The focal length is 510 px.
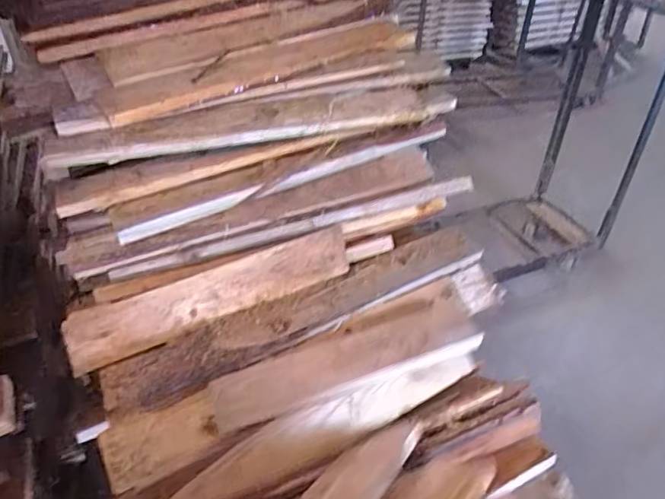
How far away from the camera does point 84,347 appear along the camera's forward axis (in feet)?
1.94

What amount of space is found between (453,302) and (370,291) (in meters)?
0.12

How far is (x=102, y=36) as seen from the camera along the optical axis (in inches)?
27.31

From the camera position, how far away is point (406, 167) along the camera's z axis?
2.472 feet

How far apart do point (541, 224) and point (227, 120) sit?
232.3cm

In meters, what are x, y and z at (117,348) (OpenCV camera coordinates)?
(-0.251, 0.116, 0.599)

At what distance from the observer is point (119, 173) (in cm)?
69.0

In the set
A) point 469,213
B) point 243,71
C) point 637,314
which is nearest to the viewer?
point 243,71

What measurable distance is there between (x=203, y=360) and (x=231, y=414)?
7.5 cm

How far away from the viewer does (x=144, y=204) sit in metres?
0.66

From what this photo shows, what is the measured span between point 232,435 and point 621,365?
77.52 inches

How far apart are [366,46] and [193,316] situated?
0.48 meters

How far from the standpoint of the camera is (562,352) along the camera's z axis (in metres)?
2.15

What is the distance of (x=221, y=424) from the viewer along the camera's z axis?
0.54 metres

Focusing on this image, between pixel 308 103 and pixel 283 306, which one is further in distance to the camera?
pixel 308 103

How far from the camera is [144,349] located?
0.61 m

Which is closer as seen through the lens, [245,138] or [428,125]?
[245,138]

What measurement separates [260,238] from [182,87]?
0.764ft

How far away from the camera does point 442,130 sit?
2.590 ft

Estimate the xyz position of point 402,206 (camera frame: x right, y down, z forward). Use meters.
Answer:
(0.097, -0.060, 0.713)

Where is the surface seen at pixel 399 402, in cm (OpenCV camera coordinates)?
(8.4, 19.3, 65.1)

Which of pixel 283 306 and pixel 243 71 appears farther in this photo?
pixel 243 71

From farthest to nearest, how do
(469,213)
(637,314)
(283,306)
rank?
(469,213) → (637,314) → (283,306)
